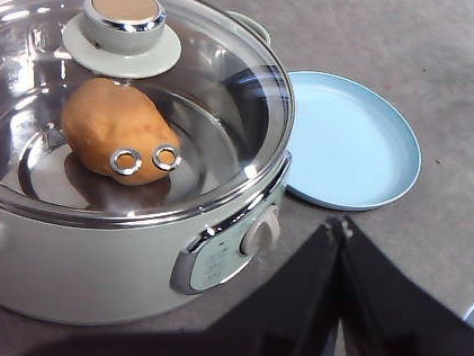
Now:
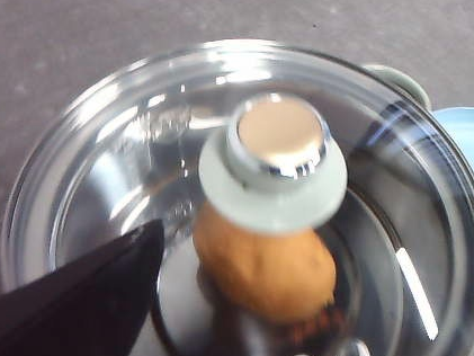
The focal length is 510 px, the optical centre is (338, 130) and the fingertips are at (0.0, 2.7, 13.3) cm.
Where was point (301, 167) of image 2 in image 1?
[138, 26]
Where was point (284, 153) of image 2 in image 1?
[127, 20]
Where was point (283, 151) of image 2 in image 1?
[126, 19]
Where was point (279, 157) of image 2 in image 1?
[123, 20]
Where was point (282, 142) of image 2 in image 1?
[128, 16]
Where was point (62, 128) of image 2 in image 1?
out of view
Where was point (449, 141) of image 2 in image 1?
[276, 58]
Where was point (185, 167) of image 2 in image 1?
[65, 79]
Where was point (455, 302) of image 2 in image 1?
[260, 153]
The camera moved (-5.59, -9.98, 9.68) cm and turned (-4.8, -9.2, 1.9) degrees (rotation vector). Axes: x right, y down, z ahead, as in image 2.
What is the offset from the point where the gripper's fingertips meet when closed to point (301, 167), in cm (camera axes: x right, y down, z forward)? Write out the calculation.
In image 1: (138, 26)
Lens distortion: small
With the camera's turn undone = (138, 26) rotated by (4.8, 9.2, -1.9) degrees = (221, -8)
Disparity in y = -8 − 167 = -175 px
Pixels from centre = -8 − 130 = -138 px
Depth = (focal length × move down − pixels from centre × move ahead) / disparity = (510 × (-9.98) − (-138) × 9.68) / (-175) = (-5089.8 − (-1335.84)) / (-175) = -3753.96 / (-175) = 21.5 cm
Right of the camera = (x − centre x) × depth / focal length = (301 − 338) × 21.5 / 510 = -1.6 cm
Down from the camera = (y − centre y) × depth / focal length = (167 − 130) × 21.5 / 510 = 1.6 cm
Offset = (right, down, depth) − fingertips = (-1.6, 1.6, 21.5) − (0.0, 2.7, 13.3) = (-1.6, -1.1, 8.2) cm
Would closing now pinch that exact spot? no
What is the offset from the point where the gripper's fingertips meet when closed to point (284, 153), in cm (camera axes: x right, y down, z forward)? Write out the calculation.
In image 1: (127, 20)
Lens distortion: small
With the camera's turn undone = (127, 20) rotated by (4.8, 9.2, -1.9) degrees = (210, -13)
Disparity in y = -13 − 153 = -166 px
Pixels from centre = -13 − 130 = -143 px
Depth = (focal length × move down − pixels from centre × move ahead) / disparity = (510 × (-9.98) − (-143) × 9.68) / (-166) = (-5089.8 − (-1384.24)) / (-166) = -3705.56 / (-166) = 22.3 cm
Right of the camera = (x − centre x) × depth / focal length = (284 − 338) × 22.3 / 510 = -2.4 cm
Down from the camera = (y − centre y) × depth / focal length = (153 − 130) × 22.3 / 510 = 1.0 cm
Offset = (right, down, depth) − fingertips = (-2.4, 1.0, 22.3) − (0.0, 2.7, 13.3) = (-2.4, -1.7, 9.0) cm
Would closing now pinch that exact spot? no
